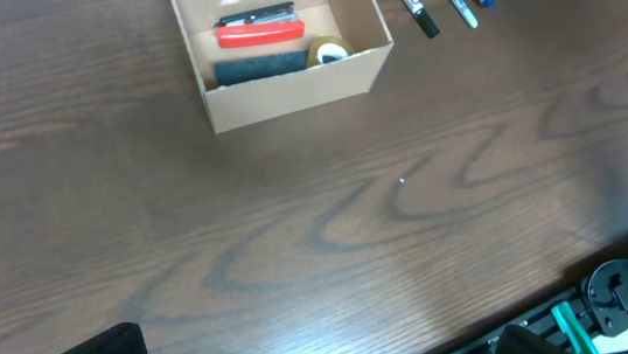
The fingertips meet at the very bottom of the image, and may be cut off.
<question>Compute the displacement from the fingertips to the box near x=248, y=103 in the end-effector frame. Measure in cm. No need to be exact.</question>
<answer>Reaching the box means the fingers travel 7 cm to the left, 0 cm up and 32 cm forward.</answer>
